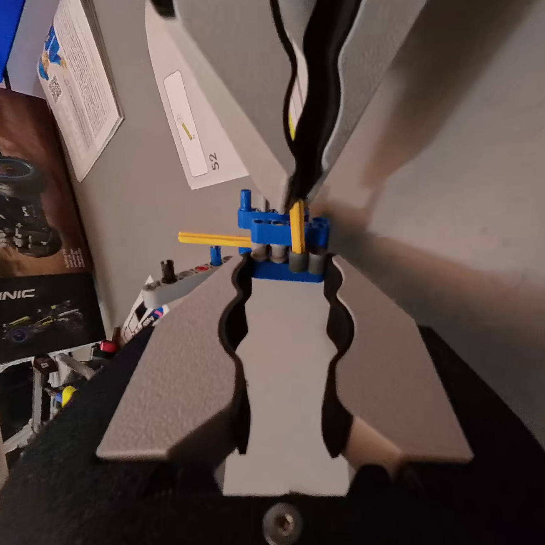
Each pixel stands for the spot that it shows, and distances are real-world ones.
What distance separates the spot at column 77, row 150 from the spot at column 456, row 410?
about 37.4 centimetres
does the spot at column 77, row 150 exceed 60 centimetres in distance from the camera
no
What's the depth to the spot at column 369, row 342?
about 8.7 centimetres
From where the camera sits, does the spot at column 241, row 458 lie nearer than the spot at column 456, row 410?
no
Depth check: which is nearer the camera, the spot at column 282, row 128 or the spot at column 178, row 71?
the spot at column 282, row 128
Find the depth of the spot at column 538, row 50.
about 10.5 centimetres
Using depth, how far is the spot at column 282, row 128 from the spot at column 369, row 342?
about 6.0 centimetres
